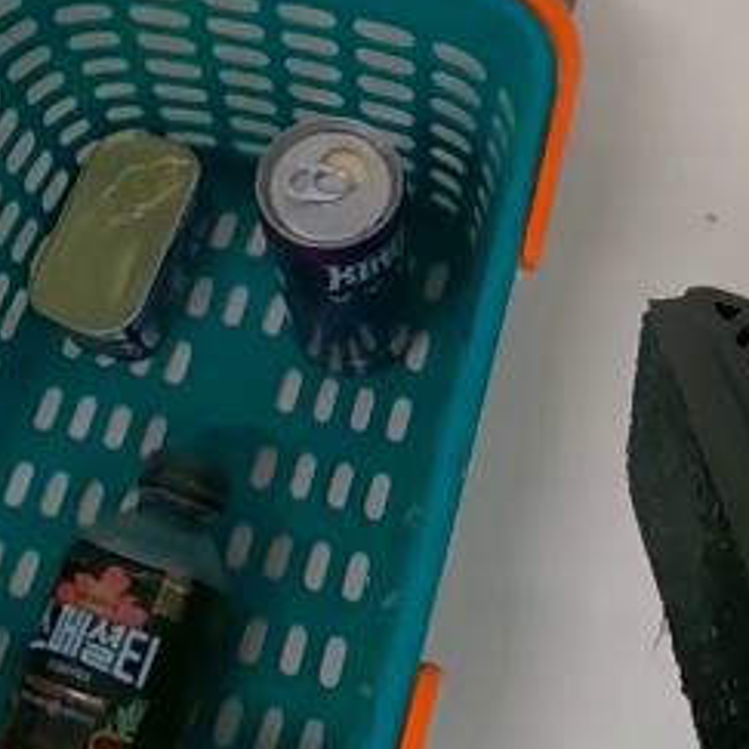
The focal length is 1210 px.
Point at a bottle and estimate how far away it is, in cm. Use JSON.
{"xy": [130, 630], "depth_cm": 46.7}
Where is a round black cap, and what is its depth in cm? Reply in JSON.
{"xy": [177, 476], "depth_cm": 50.5}
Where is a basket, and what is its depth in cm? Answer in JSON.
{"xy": [20, 16], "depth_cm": 52.3}
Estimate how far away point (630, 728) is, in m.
0.379
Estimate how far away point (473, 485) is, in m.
0.415
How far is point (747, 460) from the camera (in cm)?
9.4
